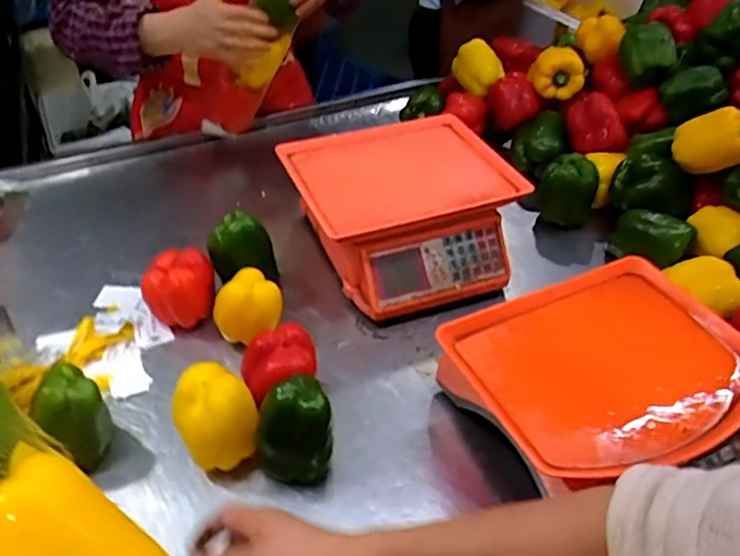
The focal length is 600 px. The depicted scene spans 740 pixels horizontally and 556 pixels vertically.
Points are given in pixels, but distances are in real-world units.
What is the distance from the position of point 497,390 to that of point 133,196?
0.745m

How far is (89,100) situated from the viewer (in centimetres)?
236.8

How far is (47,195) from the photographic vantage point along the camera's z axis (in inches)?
39.29

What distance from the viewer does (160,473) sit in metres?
0.632

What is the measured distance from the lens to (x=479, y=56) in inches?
40.81

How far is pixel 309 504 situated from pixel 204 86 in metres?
0.763

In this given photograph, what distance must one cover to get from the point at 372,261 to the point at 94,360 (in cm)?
36.0

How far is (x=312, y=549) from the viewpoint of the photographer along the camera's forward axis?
45.5 centimetres

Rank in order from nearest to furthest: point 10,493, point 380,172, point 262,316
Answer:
point 10,493, point 262,316, point 380,172

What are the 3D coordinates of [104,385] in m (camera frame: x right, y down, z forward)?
(-0.308, 0.124, 0.700)

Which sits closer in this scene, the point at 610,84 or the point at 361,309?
the point at 361,309

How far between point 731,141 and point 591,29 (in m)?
0.311

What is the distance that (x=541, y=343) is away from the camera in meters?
0.633

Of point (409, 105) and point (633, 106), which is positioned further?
point (409, 105)

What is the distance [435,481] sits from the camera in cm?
63.2

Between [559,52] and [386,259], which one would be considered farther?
[559,52]

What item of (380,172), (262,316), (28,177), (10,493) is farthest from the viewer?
(28,177)

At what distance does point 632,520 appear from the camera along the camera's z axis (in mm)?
362

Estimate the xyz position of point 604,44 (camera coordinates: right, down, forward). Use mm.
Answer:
(401, -400, 1031)

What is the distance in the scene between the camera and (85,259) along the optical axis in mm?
890

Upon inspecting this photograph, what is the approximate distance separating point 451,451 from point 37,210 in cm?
76.0

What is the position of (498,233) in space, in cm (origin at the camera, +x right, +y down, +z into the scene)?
(17.3, -5.9, 81.4)

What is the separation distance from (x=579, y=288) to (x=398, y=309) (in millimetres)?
224
